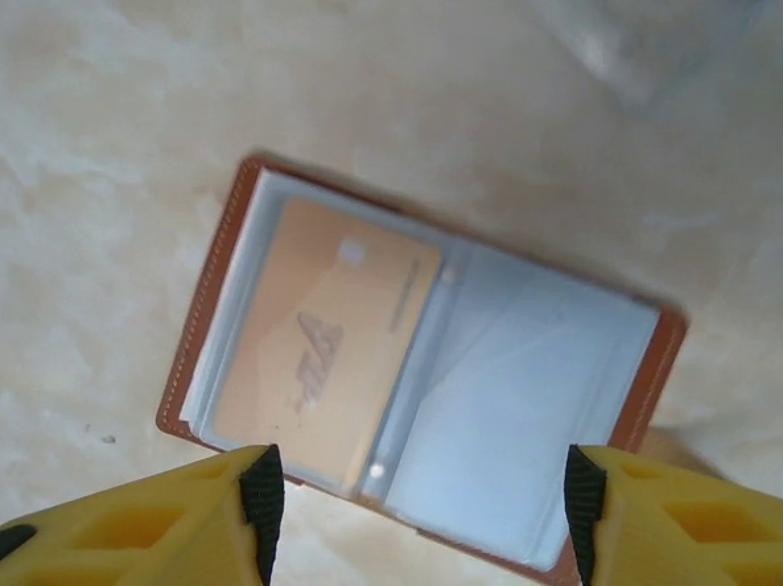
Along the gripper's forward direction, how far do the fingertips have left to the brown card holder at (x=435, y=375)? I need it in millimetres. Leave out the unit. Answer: 71
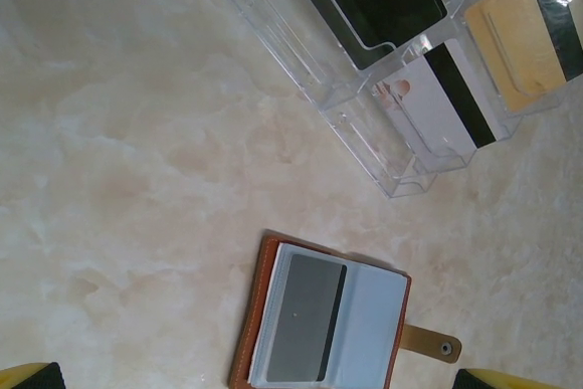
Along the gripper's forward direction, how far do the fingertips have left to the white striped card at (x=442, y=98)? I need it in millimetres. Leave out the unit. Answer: 206
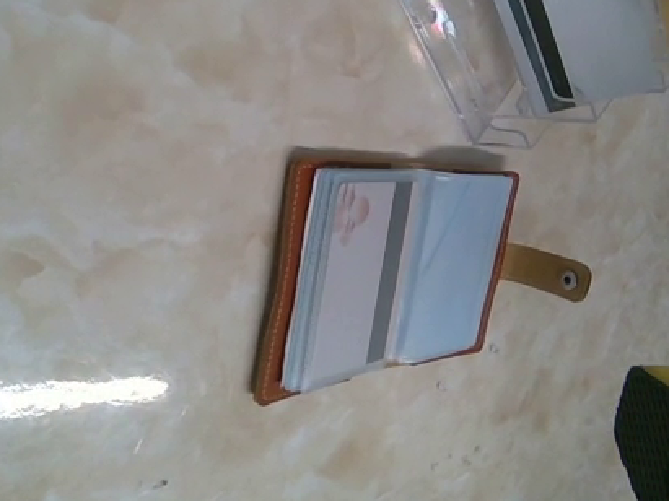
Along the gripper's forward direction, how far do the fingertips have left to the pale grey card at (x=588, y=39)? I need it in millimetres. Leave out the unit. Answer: 211
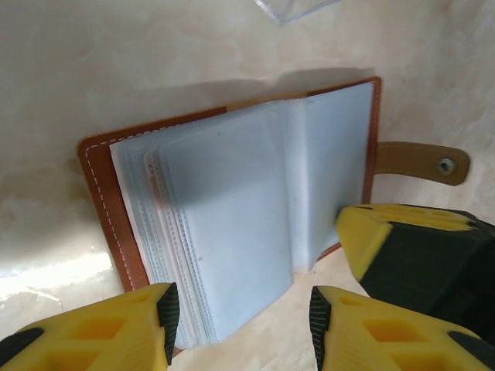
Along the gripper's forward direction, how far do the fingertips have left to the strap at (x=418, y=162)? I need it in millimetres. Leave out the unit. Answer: 93
